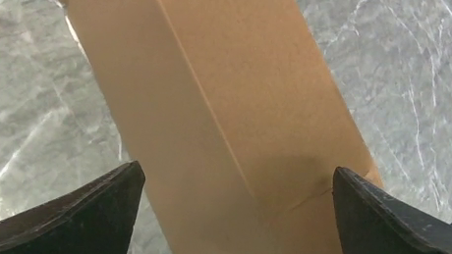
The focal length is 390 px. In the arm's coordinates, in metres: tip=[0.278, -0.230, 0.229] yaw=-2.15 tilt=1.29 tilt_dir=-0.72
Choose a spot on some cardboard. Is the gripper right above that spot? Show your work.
Cardboard: at (234, 120)
Spot straight below the gripper: (136, 229)
Error right in the image ≈ 0.005 m
Error up in the image ≈ 0.029 m
Image right, in the arm's axes = (cos(yaw), sin(yaw)) = (cos(-2.15), sin(-2.15)) = (-0.547, -0.837)
Image up, in the arm's axes = (-sin(yaw), cos(yaw)) = (0.837, -0.547)
Move = error right · image right + error up · image up = 0.005 · (-0.547, -0.837) + 0.029 · (0.837, -0.547) = (0.022, -0.020) m
New position = tip + move = (0.278, -0.230) + (0.022, -0.020) = (0.300, -0.250) m
Distance to move = √(0.022² + (-0.020)²) = 0.030 m
Lined up (within 0.02 m)? 0.030 ≥ 0.02, so no
